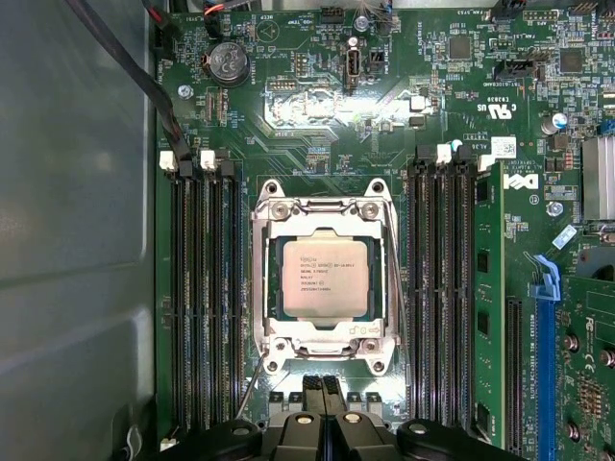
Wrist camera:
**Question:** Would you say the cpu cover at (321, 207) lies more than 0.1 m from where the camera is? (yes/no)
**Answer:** yes

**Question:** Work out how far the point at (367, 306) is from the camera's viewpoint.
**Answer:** Maybe 0.19 m.

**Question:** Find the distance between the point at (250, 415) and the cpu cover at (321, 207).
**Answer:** They're about 0.12 m apart.

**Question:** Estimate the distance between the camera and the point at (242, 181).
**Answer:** 0.20 m or so.

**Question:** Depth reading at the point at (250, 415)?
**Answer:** The point at (250, 415) sits about 0.20 m away.

